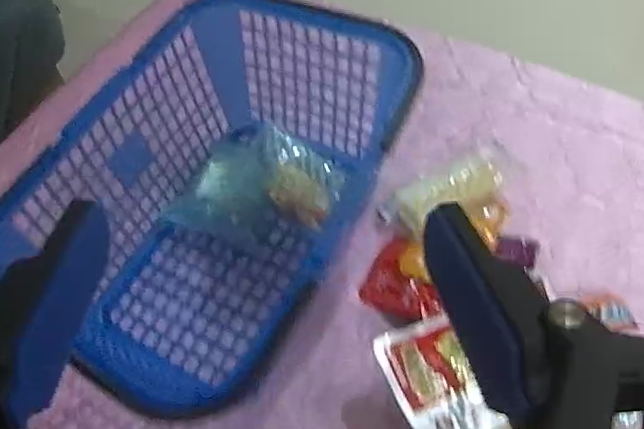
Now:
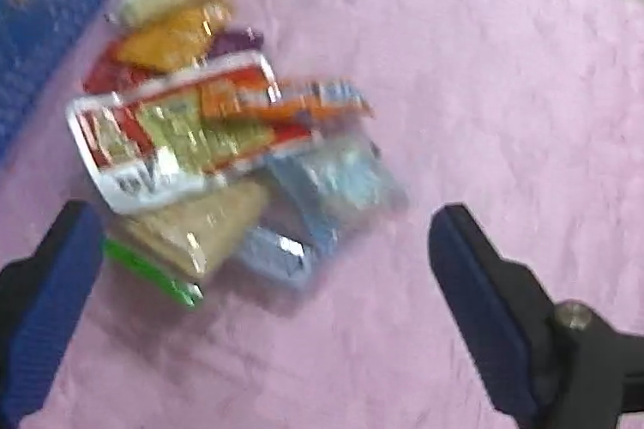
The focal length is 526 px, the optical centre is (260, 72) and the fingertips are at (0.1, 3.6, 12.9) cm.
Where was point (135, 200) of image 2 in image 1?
out of view
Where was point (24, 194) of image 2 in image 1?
[303, 410]
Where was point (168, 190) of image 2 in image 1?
[479, 427]
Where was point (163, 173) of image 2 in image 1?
[472, 410]
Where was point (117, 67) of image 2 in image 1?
[401, 279]
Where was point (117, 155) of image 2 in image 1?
[428, 394]
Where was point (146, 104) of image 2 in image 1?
[447, 333]
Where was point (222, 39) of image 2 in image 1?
[501, 247]
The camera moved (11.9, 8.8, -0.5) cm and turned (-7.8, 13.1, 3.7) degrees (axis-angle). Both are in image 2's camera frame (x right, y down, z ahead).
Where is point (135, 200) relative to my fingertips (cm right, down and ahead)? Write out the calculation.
Same point in image 1: out of view, so can't triangulate
Depth by eye ≈ 25.8 cm
Right of the camera ≈ -6.4 cm
Down from the camera ≈ 6.6 cm
From the fingertips = (right, down, depth) - fingertips = (-6.4, 6.6, 25.8) - (0.1, 3.6, 12.9) = (-6.5, 3.0, 12.9) cm
Between the fingers? no
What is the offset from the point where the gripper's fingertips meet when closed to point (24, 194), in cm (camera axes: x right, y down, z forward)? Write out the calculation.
Same point in image 1: (303, 410)
Lens distortion: too large to triangulate
Depth by eye ≈ 29.6 cm
Right of the camera ≈ -14.6 cm
Down from the camera ≈ 7.6 cm
From the fingertips = (right, down, depth) - fingertips = (-14.6, 7.6, 29.6) - (0.1, 3.6, 12.9) = (-14.7, 4.0, 16.7) cm
Between the fingers? no
